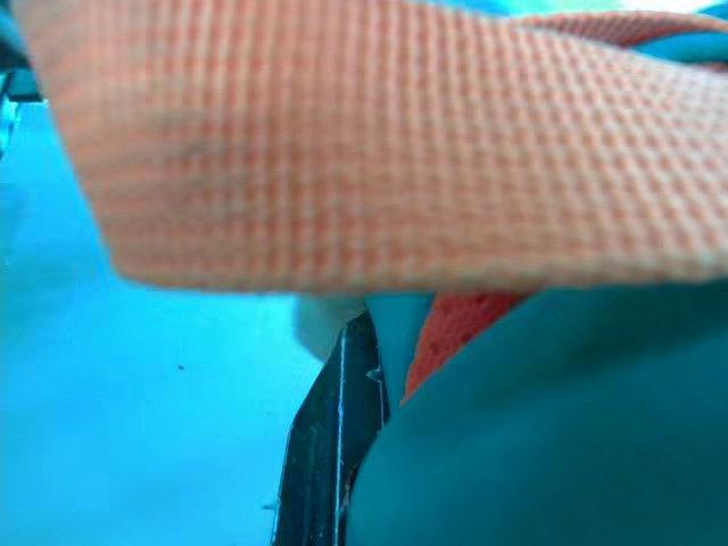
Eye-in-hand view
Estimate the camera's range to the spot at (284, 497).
About 65 mm.
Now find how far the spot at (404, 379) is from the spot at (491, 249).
About 29 mm.
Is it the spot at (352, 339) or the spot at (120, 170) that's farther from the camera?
The spot at (352, 339).
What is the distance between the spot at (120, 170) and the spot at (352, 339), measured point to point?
About 45 mm.
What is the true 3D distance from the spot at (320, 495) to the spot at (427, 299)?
About 31 mm.
